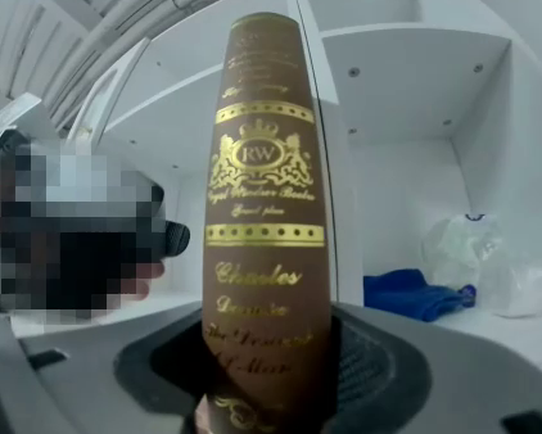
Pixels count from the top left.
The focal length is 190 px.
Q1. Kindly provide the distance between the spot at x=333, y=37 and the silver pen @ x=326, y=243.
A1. Not in the image

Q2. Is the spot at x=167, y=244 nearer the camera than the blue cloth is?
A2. Yes

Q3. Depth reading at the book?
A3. 72 millimeters

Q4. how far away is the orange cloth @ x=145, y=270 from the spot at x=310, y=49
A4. Not found

